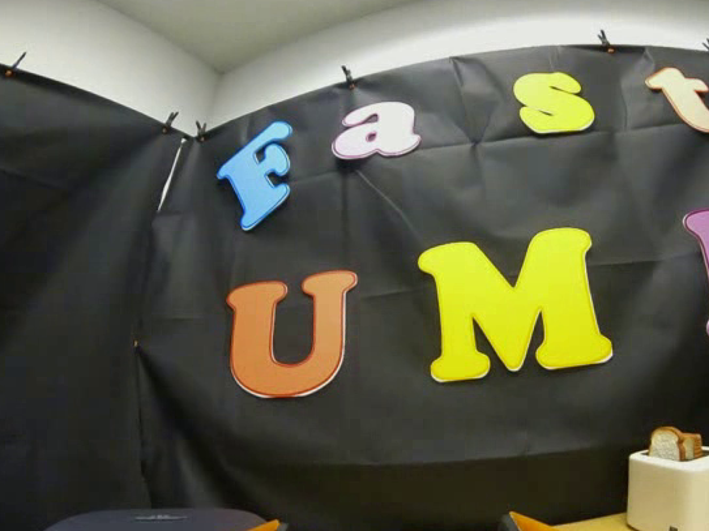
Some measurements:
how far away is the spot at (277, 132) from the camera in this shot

It's about 1089 mm away.

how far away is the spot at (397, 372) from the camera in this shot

It's about 715 mm away.

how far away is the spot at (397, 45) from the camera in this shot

It's about 1391 mm away.

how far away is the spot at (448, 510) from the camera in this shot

It's about 584 mm away.

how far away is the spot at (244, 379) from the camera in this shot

It's about 812 mm away.

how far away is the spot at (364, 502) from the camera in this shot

It's about 623 mm away.

